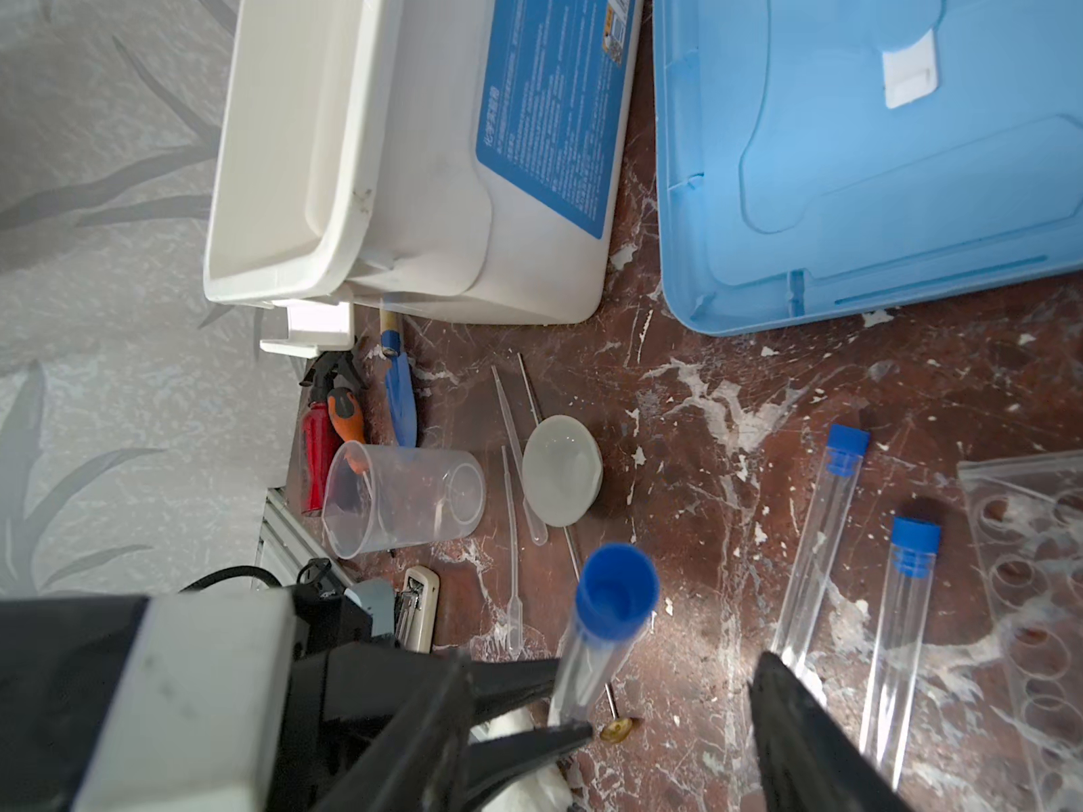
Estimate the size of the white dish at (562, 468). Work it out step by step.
Real size: about 6.6 cm
Edges: (549, 417), (571, 524)
Size in the image = sqrt((571 - 549)^2 + (524 - 417)^2) = 109 px
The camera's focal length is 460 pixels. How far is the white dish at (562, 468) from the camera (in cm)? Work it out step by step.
Distance from the camera = focal length * real size / size in the image = 460 * 6.6 / 109 = 27.9 cm
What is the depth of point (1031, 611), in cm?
16.6
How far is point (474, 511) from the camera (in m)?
0.366
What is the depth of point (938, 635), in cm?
18.4
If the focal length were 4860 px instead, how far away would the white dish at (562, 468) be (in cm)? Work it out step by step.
Distance from the camera = focal length * real size / size in the image = 4860 * 6.6 / 109 = 294.3 cm
